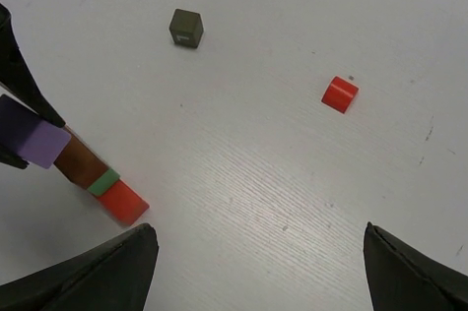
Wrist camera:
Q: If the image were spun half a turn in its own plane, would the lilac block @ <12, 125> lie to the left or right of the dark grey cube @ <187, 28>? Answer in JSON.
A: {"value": "right"}
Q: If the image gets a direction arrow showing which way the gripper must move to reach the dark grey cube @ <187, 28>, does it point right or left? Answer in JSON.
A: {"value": "left"}
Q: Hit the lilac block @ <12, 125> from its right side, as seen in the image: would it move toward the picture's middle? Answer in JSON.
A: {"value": "no"}
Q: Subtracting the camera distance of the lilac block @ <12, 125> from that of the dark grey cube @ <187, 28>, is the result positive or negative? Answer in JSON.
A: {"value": "positive"}
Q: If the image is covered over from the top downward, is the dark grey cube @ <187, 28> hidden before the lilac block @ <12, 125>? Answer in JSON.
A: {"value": "yes"}
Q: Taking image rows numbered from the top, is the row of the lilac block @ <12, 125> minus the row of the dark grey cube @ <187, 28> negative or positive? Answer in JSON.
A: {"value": "positive"}
